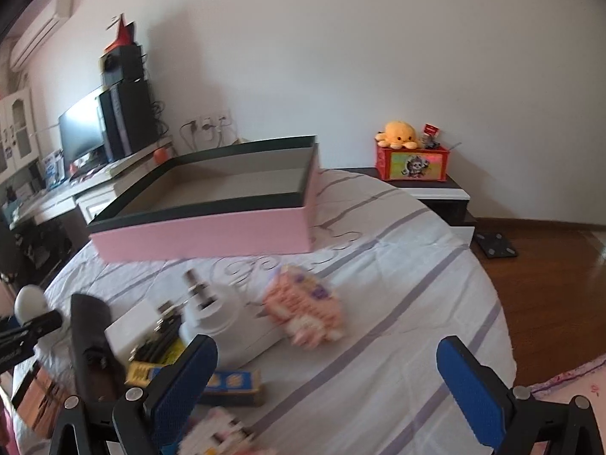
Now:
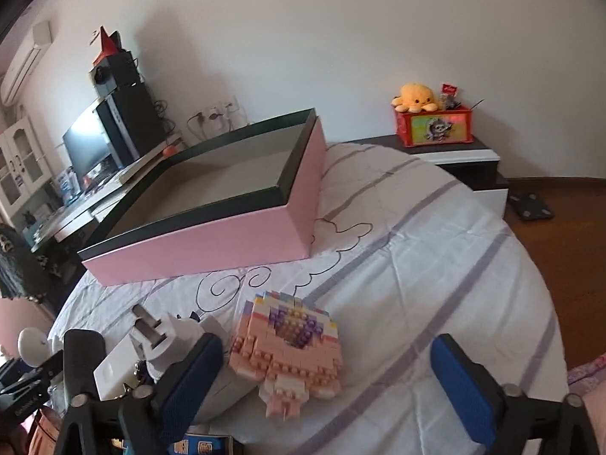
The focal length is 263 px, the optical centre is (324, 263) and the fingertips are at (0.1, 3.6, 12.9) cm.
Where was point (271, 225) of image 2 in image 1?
[284, 222]
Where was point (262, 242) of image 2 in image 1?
[275, 236]
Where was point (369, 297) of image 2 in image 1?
[359, 280]
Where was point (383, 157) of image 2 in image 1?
[371, 185]
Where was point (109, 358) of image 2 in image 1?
[124, 318]
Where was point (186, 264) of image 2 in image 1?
[199, 248]
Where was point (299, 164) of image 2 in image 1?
[309, 180]
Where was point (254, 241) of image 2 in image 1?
[269, 233]
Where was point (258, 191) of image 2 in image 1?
[274, 194]
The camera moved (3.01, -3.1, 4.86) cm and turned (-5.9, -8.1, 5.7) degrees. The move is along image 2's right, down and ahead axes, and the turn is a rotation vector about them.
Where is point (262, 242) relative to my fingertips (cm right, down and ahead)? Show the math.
In image 1: (275, 236)
Lens distortion: small
Corrected for the turn = (275, 236) rotated by (5.9, 8.1, -5.7) degrees = (308, 212)
Parallax in x = 308 - 262 = 46 px
Pixels from centre = 308 - 324 = -16 px
Depth = (focal length * move right - pixels from centre * move ahead) / parallax = (263 * 3.01 - (-16) * 4.86) / 46 = (791.63 - (-77.76)) / 46 = 869.39 / 46 = 18.9 cm
Right of the camera = (x - centre x) * depth / focal length = (262 - 324) * 18.9 / 263 = -4.5 cm
Down from the camera = (y - centre y) * depth / focal length = (242 - 263) * 18.9 / 263 = -1.5 cm
Offset = (right, down, depth) - fingertips = (-4.5, -1.5, 18.9) - (0.1, 3.6, 12.9) = (-4.6, -5.1, 6.0) cm
If I closed now, would that point be between the fingertips? no
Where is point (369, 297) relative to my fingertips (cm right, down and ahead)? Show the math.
In image 1: (359, 280)
Lens distortion: small
Corrected for the turn = (359, 280) rotated by (5.9, 8.1, -5.7) degrees = (398, 247)
Parallax in y = 247 - 297 = -50 px
Pixels from centre = 247 - 263 = -16 px
Depth = (focal length * move down - pixels from centre * move ahead) / parallax = (263 * (-3.1) - (-16) * 4.86) / (-50) = (-815.3 - (-77.76)) / (-50) = -737.54 / (-50) = 14.8 cm
Right of the camera = (x - centre x) * depth / focal length = (369 - 324) * 14.8 / 263 = 2.5 cm
Down from the camera = (y - centre y) * depth / focal length = (297 - 263) * 14.8 / 263 = 1.9 cm
Offset = (right, down, depth) - fingertips = (2.5, 1.9, 14.8) - (0.1, 3.6, 12.9) = (2.4, -1.7, 1.9) cm
If I closed now, would that point be between the fingertips? no
